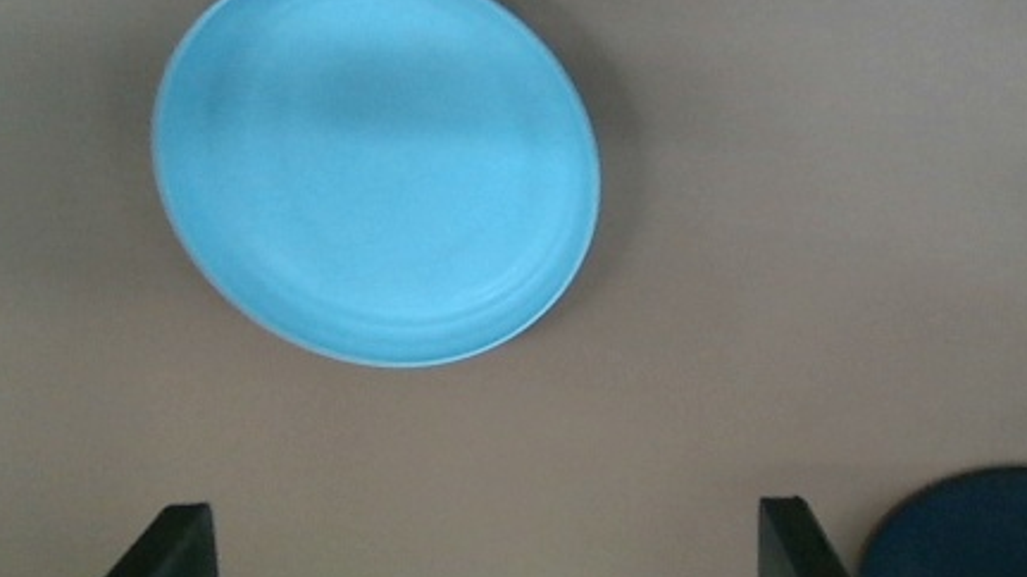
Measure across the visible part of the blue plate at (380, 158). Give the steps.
Real size ≈ 20.5 cm
Edges: (172, 59), (579, 263)
Size in pixels = √((579 − 172)² + (263 − 59)²) = 455 px
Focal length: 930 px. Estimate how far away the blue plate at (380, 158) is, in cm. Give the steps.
Depth = focal length × real size ÷ size in pixels = 930 × 20.5 ÷ 455 = 41.9 cm
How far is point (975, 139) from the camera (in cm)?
40.2
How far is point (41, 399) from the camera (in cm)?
51.9
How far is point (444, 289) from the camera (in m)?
0.457
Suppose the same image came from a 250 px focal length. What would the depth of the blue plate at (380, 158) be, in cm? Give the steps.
Depth = focal length × real size ÷ size in pixels = 250 × 20.5 ÷ 455 = 11.3 cm
